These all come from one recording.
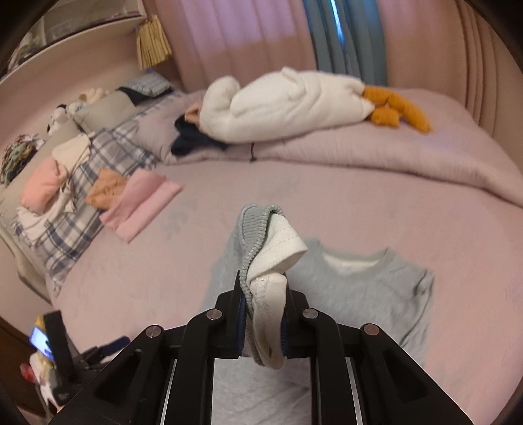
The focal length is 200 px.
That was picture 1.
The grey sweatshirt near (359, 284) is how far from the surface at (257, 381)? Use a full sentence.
As the crow flies, the surface at (257, 381) to the grey sweatshirt near (359, 284) is 21.6cm.
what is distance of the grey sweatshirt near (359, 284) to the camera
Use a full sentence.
In camera coordinates, the grey sweatshirt near (359, 284) has a depth of 28.9cm.
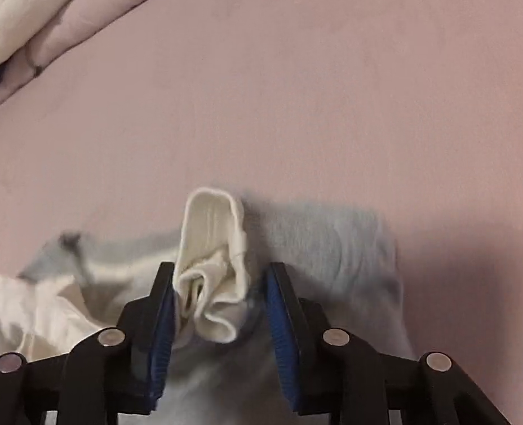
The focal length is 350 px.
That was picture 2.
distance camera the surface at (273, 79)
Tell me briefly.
The surface at (273, 79) appears at a camera distance of 24.1cm.
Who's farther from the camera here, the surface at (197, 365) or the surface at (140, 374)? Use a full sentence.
Checking the surface at (197, 365) against the surface at (140, 374), the farther from the camera turns out to be the surface at (197, 365).
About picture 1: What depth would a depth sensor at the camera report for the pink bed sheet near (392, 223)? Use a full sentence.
The camera sees the pink bed sheet near (392, 223) at a depth of 35.0cm.
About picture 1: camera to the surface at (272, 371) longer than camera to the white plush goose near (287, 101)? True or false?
false
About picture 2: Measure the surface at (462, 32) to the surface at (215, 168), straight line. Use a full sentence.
The 3D distance between the surface at (462, 32) and the surface at (215, 168) comes to 20.1cm.
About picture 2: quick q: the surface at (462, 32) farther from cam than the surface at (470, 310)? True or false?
true
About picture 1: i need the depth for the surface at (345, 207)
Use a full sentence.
In camera coordinates, the surface at (345, 207) has a depth of 41.0cm.
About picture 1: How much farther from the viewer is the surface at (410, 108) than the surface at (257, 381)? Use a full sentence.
The depth gap between the surface at (257, 381) and the farther surface at (410, 108) is 22.9cm.
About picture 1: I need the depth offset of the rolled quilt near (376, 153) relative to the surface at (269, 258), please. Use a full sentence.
Along the viewing axis, the rolled quilt near (376, 153) lies beyond the surface at (269, 258) by 34.3cm.
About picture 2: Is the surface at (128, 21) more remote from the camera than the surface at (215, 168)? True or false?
true
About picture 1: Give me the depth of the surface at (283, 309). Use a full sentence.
The distance between the lens and the surface at (283, 309) is 8.4cm.
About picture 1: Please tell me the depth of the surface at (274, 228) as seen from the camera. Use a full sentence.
Seen from the camera, the surface at (274, 228) lies at a depth of 10.4cm.
